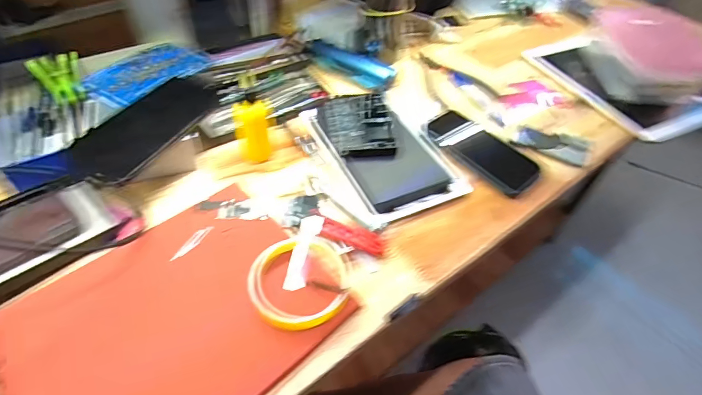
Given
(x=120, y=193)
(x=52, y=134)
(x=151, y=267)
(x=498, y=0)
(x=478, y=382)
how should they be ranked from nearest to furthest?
(x=151, y=267)
(x=120, y=193)
(x=52, y=134)
(x=478, y=382)
(x=498, y=0)

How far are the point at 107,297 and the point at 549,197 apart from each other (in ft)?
1.486

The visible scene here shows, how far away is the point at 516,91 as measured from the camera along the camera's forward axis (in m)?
0.586

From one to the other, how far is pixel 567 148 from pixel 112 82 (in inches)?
21.87

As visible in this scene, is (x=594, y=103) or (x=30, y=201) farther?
(x=594, y=103)

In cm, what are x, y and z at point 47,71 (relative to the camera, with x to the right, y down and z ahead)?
(-32.7, -13.6, 43.0)

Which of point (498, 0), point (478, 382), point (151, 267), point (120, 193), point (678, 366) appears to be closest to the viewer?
point (151, 267)

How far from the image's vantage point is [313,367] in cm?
31.9

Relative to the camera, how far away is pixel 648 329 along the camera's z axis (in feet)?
3.756

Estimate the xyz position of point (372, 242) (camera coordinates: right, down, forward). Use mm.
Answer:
(21, 44, 394)

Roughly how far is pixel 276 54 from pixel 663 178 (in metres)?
1.392

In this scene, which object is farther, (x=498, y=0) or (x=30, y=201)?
(x=498, y=0)

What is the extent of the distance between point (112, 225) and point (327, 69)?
346 millimetres

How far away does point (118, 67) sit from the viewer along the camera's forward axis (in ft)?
1.590

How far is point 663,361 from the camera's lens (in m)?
1.113

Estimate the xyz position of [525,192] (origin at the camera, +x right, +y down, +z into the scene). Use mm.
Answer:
(198, -5, 454)

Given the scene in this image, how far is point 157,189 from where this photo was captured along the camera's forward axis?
430 mm

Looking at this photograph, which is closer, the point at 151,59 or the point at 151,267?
the point at 151,267

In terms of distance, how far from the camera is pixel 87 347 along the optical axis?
12.22 inches

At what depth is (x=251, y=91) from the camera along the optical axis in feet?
1.336

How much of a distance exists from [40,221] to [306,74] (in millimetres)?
361

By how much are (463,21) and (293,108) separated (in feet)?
1.290

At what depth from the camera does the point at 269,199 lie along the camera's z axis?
1.378ft
